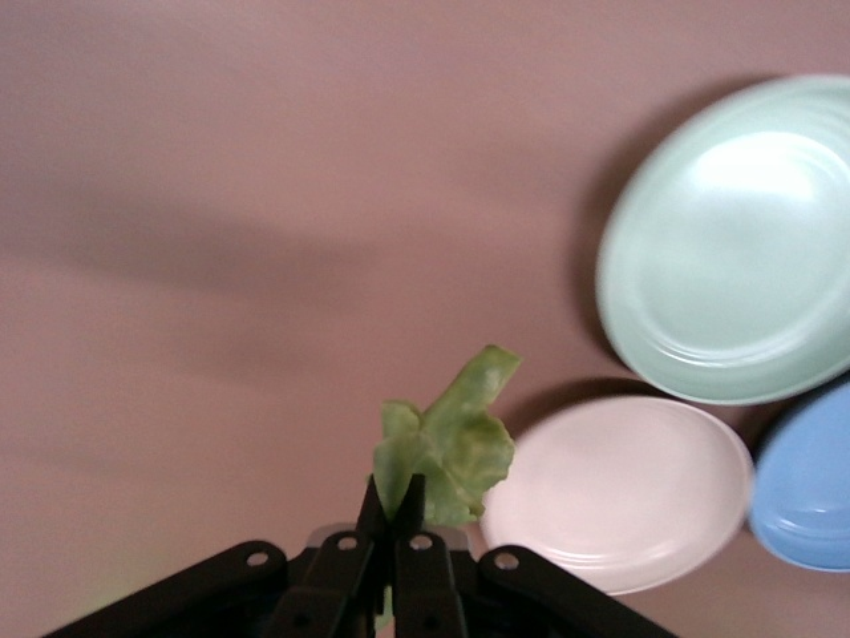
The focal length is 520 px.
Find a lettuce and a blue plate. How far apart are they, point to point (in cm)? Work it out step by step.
Lettuce: pixel (453, 444), depth ~ 16.8 cm
Blue plate: pixel (801, 499), depth ~ 40.5 cm
Difference across the image ~ 30.5 cm
Depth difference = 40.5 - 16.8 = 23.7 cm
Total distance = sqrt(difference across the image**2 + depth difference**2) = sqrt(30.5**2 + 23.7**2) = 38.6 cm
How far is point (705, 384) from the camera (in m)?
0.347
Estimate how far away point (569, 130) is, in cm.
29.1
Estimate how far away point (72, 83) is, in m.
0.277
